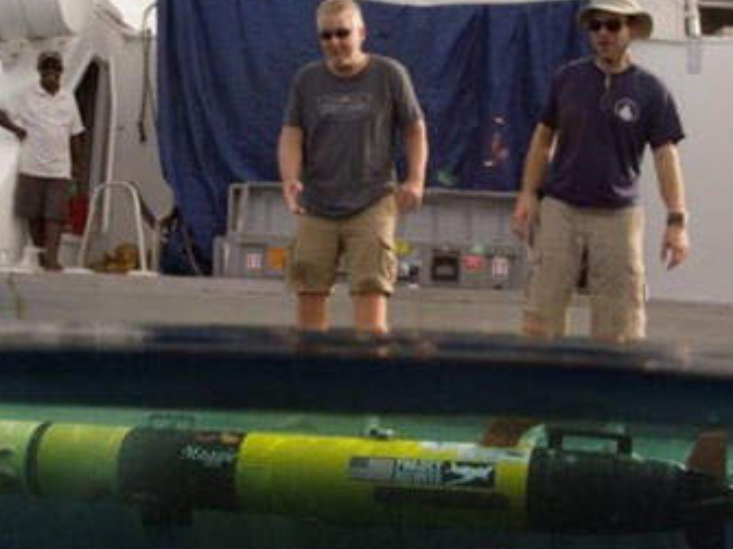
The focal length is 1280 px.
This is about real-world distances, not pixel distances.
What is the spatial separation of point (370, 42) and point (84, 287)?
326cm

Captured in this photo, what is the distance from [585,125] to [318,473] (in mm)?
1985

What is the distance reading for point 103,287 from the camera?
23.5 feet

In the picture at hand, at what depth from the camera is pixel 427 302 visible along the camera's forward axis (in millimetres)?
7473

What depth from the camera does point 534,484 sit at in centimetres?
581

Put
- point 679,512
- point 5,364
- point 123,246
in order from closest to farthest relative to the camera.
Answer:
1. point 5,364
2. point 679,512
3. point 123,246

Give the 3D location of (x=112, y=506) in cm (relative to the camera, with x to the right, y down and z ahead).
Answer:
(-140, 128, 706)

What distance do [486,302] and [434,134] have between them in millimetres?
2145

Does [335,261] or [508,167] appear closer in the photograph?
[335,261]

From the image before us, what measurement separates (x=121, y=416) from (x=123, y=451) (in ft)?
0.56

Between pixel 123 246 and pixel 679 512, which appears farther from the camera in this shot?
pixel 123 246

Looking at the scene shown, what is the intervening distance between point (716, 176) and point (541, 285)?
352 centimetres

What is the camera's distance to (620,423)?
6.24m

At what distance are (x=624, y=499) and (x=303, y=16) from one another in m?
4.76

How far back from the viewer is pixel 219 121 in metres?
9.28

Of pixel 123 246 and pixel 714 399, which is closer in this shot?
pixel 714 399

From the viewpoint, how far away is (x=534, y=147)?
6021 millimetres

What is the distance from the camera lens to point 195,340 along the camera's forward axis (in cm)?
507

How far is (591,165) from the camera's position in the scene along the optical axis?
587cm

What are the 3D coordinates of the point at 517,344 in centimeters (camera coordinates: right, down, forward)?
(59, 28, 510)

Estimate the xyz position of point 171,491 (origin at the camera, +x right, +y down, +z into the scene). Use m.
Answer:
(-1.01, 1.12, 6.63)

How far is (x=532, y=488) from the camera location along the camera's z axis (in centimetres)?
582

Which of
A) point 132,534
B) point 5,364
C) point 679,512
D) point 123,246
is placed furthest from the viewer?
point 123,246
